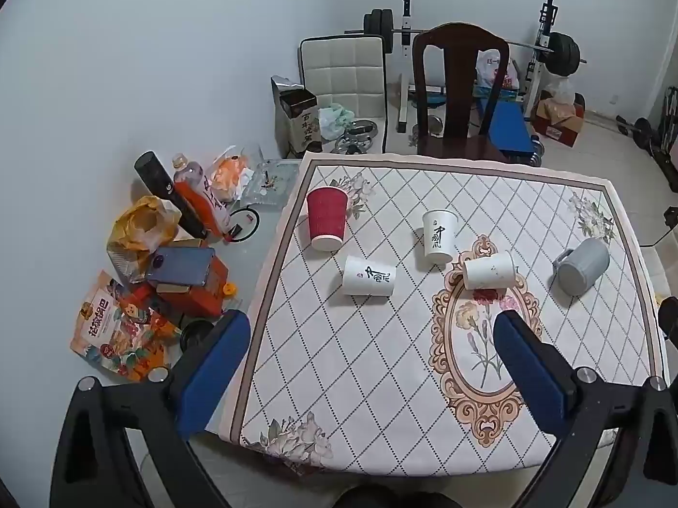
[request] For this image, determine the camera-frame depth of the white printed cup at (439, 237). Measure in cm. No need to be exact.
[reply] about 54 centimetres
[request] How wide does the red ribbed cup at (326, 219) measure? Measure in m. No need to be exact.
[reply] about 0.08 metres
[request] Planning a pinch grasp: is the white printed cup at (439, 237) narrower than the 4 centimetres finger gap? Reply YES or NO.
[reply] NO
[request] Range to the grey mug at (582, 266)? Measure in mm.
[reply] about 451 millimetres
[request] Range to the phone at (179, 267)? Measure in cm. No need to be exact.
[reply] about 44 centimetres
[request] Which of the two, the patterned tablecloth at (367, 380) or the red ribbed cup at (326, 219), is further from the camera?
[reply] the red ribbed cup
